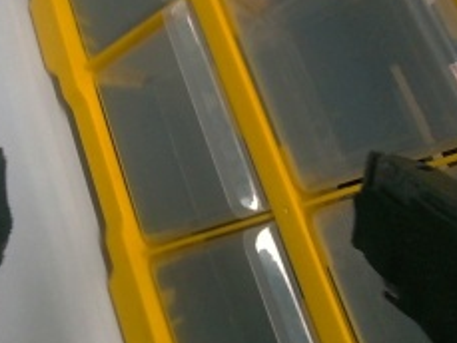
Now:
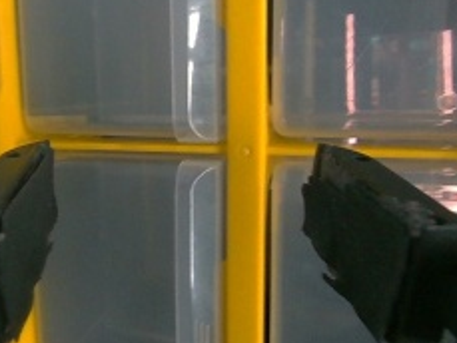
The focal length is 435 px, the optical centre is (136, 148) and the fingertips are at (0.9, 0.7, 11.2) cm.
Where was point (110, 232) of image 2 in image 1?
[219, 302]
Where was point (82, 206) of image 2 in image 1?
[196, 288]
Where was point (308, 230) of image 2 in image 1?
[359, 242]
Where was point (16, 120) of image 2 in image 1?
[138, 238]
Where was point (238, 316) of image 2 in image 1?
[329, 338]
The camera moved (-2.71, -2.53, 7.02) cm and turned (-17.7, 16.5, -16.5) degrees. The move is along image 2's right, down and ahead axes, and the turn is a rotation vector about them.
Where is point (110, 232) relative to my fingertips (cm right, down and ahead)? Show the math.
In image 1: (219, 302)
Lens distortion: small
Without the rotation = (219, 302) rotated by (17.7, -16.5, 16.5) degrees = (67, 161)
Shift in y = 161 - 232 = -71 px
Pixels from centre = 161 - 148 = 13 px
Depth = (focal length * move down - pixels from centre * move ahead) / shift = (435 * (-2.53) - 13 * 7.02) / (-71) = (-1100.55 - 91.26) / (-71) = -1191.81 / (-71) = 16.8 cm
Right of the camera = (x - centre x) * depth / focal length = (110 - 136) * 16.8 / 435 = -1.0 cm
Down from the camera = (y - centre y) * depth / focal length = (232 - 148) * 16.8 / 435 = 3.2 cm
From the fingertips = (right, down, depth) - fingertips = (-1.0, 3.2, 16.8) - (0.9, 0.7, 11.2) = (-1.9, 2.5, 5.6) cm
Is that point where the fingertips would close? no
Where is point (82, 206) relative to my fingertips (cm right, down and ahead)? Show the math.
In image 1: (196, 288)
Lens distortion: small
Without the rotation = (196, 288) rotated by (17.7, -16.5, 16.5) degrees = (49, 144)
Shift in y = 144 - 206 = -62 px
Pixels from centre = 144 - 148 = -4 px
Depth = (focal length * move down - pixels from centre * move ahead) / shift = (435 * (-2.53) - (-4) * 7.02) / (-62) = (-1100.55 - (-28.08)) / (-62) = -1072.47 / (-62) = 17.3 cm
Right of the camera = (x - centre x) * depth / focal length = (82 - 136) * 17.3 / 435 = -2.1 cm
Down from the camera = (y - centre y) * depth / focal length = (206 - 148) * 17.3 / 435 = 2.3 cm
From the fingertips = (right, down, depth) - fingertips = (-2.1, 2.3, 17.3) - (0.9, 0.7, 11.2) = (-3.0, 1.6, 6.1) cm
Is that point where the fingertips would close? no
